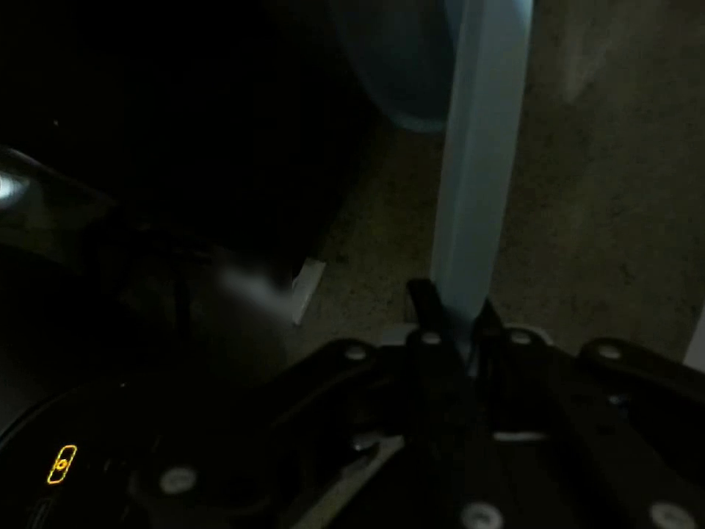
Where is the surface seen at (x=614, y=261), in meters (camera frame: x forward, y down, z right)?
(0.445, -0.003, 0.216)

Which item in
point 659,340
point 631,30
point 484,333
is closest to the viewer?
point 484,333

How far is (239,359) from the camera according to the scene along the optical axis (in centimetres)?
56.4

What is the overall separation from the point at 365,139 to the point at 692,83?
0.281m

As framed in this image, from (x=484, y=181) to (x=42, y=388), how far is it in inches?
11.07

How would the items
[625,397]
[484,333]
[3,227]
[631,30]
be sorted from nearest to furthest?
[625,397]
[484,333]
[631,30]
[3,227]

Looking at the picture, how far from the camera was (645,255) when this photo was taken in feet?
1.432

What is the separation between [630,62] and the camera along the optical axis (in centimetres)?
47.0

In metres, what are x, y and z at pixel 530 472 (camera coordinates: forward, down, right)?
(0.088, 0.034, 0.029)

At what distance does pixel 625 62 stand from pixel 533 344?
1.452 ft

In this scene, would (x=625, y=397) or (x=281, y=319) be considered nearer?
(x=625, y=397)

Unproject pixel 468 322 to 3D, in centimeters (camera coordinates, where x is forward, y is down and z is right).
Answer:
(15.2, 1.6, 3.3)

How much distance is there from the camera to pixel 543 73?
498mm

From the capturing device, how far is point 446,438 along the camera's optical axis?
0.284 feet

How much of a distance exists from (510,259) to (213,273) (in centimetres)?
31.9

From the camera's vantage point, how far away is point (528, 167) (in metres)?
0.488

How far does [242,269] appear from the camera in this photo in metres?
0.585

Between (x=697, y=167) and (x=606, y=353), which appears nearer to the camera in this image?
(x=606, y=353)

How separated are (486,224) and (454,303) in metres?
0.024

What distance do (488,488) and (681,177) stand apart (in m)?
0.450

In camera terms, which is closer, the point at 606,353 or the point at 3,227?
the point at 606,353

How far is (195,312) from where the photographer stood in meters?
0.598

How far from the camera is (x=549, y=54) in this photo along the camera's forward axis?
49.9cm
